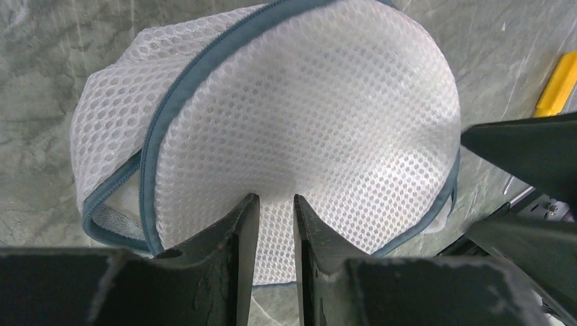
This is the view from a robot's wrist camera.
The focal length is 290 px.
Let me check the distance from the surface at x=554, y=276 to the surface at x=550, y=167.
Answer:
It's about 6.9 cm.
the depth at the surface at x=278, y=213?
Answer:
About 14.8 cm from the camera.
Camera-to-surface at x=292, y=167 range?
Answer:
Its depth is about 13.4 cm.
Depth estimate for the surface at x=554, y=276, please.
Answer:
The camera is 11.8 cm from the surface at x=554, y=276.
